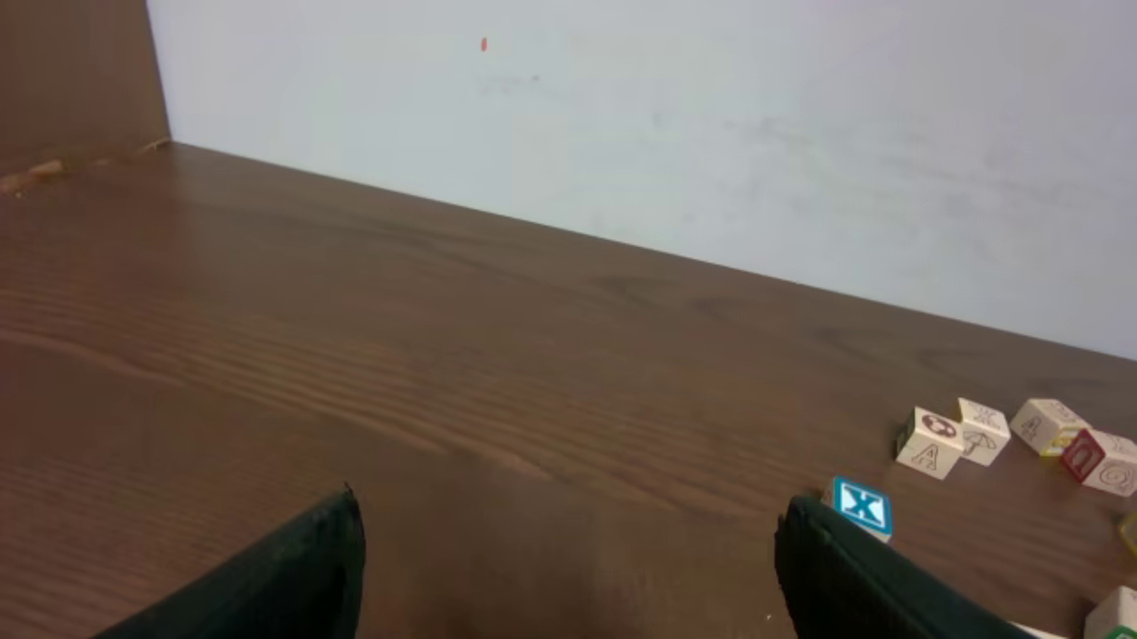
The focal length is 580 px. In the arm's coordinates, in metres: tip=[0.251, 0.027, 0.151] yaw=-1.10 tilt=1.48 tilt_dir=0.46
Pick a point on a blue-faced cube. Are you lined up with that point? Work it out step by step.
Blue-faced cube: at (850, 497)
Spot straight below the gripper: below the picture
Gap right in the picture ≈ 0.174 m
Gap up in the picture ≈ 0.148 m
Picture right, in the arm's axes = (cos(yaw), sin(yaw)) = (cos(-1.10), sin(-1.10)) = (0.454, -0.891)
Picture up, in the arm's axes = (-sin(yaw), cos(yaw)) = (0.891, 0.454)
Move = gap right * picture right + gap up * picture up = 0.174 * (0.454, -0.891) + 0.148 * (0.891, 0.454) = (0.211, -0.088) m
Goal = tip + move = (0.251, 0.027) + (0.211, -0.088) = (0.462, -0.061) m
Distance to move = sqrt(0.211^2 + (-0.088)^2) = 0.229 m
Lined up (within 0.02 m)? 0.229 >= 0.02, so no
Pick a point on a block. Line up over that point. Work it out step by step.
Block: at (930, 442)
Spot straight below the gripper: below the picture
Gap right in the picture ≈ 0.258 m
Gap up in the picture ≈ 0.211 m
Picture right, in the arm's axes = (cos(yaw), sin(yaw)) = (cos(-1.10), sin(-1.10)) = (0.454, -0.891)
Picture up, in the arm's axes = (-sin(yaw), cos(yaw)) = (0.891, 0.454)
Move = gap right * picture right + gap up * picture up = 0.258 * (0.454, -0.891) + 0.211 * (0.891, 0.454) = (0.305, -0.134) m
Goal = tip + move = (0.251, 0.027) + (0.305, -0.134) = (0.556, -0.107) m
Distance to move = sqrt(0.305^2 + (-0.134)^2) = 0.333 m
Lined up to begin with (within 0.02 m)? 0.333 >= 0.02, so no
